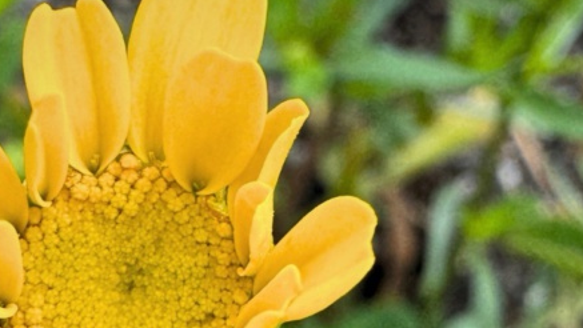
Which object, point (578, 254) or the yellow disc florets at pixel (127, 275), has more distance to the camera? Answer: Point (578, 254)
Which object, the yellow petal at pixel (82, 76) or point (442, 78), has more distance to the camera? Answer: Point (442, 78)
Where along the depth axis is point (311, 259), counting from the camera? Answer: 0.115m
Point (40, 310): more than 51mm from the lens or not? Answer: Yes
